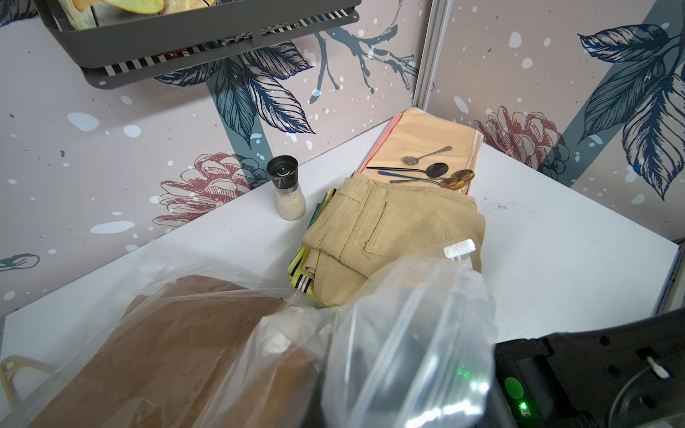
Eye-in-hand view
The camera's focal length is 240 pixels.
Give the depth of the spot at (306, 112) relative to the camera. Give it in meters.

Looks like 0.655 meters.

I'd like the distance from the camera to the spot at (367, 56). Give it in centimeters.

About 68.7 centimeters.

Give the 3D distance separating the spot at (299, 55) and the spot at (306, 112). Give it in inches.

That's roughly 5.1 inches.

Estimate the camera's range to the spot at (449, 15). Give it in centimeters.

68.9 centimeters.

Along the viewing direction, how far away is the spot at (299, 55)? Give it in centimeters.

The spot at (299, 55) sits about 56.5 centimeters away.

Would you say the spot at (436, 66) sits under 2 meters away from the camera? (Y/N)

Y

